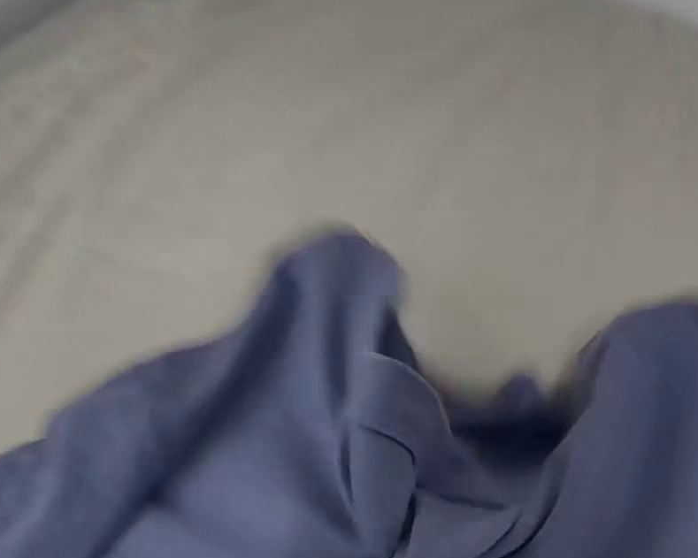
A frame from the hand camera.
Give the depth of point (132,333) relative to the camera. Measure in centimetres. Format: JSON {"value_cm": 23.2}
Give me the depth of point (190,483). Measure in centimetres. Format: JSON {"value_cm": 17.0}
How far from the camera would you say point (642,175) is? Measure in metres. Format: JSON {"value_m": 0.289}
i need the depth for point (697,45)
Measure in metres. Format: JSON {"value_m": 0.492}
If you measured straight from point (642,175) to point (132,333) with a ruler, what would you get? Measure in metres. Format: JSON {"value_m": 0.317}
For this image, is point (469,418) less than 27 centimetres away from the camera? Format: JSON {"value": true}
